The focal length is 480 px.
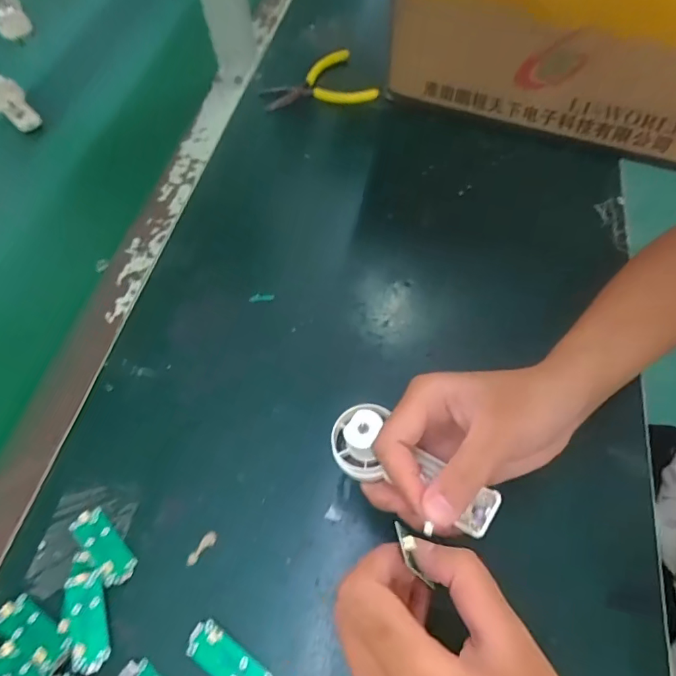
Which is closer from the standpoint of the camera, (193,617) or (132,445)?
(193,617)

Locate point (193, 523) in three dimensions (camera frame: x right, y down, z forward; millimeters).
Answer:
(-94, 120, 315)

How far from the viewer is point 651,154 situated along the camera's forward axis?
0.446 meters

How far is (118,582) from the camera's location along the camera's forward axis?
0.293 m

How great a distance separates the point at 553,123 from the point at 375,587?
451 millimetres

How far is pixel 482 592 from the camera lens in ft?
0.664

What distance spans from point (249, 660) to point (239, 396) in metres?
0.165

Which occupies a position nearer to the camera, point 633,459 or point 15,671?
point 15,671

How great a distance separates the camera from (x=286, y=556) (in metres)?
0.303

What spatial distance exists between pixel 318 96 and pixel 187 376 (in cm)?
34.2

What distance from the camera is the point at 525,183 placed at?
1.544ft

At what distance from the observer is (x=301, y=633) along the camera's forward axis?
28.1cm

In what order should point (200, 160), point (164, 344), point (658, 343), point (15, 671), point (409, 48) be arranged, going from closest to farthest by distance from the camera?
point (15, 671)
point (658, 343)
point (164, 344)
point (409, 48)
point (200, 160)

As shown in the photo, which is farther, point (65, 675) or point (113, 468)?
point (113, 468)

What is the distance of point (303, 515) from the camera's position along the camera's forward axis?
0.313 meters

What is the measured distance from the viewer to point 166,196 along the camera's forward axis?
46.2cm

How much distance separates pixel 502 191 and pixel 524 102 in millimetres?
82

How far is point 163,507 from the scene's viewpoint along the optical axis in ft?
1.049

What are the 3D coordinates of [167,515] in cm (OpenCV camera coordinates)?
(-11.1, 11.6, 31.7)

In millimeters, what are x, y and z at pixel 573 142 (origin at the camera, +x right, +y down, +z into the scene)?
(225, -187, 463)

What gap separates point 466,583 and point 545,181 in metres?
0.391

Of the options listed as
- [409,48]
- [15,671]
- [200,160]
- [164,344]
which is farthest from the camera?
[200,160]

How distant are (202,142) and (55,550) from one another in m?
0.391
